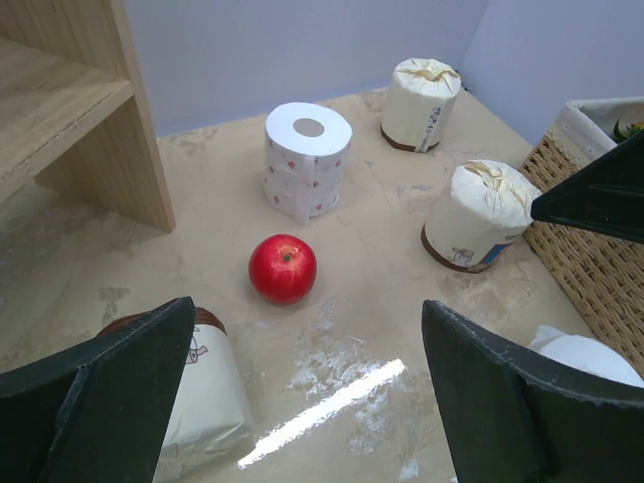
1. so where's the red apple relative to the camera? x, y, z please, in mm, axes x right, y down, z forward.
(-48, 24, 417)
